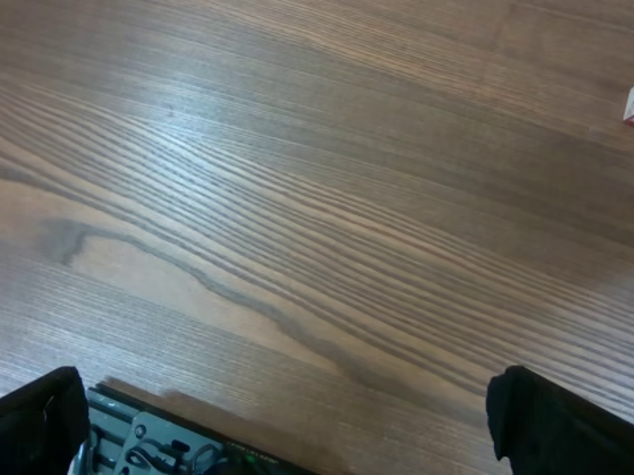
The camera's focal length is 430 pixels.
**Question:** In this picture, how far from the camera is pixel (320, 329) in inches?
**Answer:** Roughly 14.6 inches.

**Question:** camera distance: pixel (633, 432) less than pixel (17, 182)?
**Answer:** Yes.

**Question:** please estimate depth for pixel (48, 429)
In inches, please.
**Answer:** Roughly 3.1 inches.

**Question:** Tell me how far it is between pixel (461, 450) and pixel (633, 432). In inches, please.
**Answer:** Roughly 13.2 inches.

